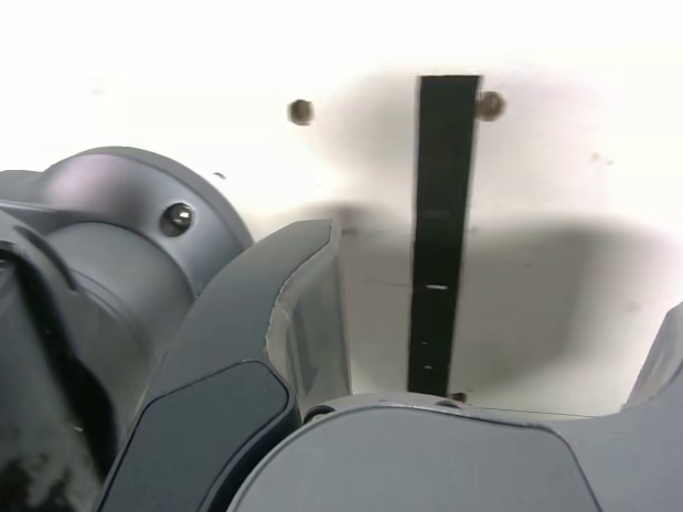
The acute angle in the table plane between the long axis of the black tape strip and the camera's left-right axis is 87 deg.
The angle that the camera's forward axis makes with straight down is 30 deg.
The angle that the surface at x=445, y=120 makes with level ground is 0 deg.
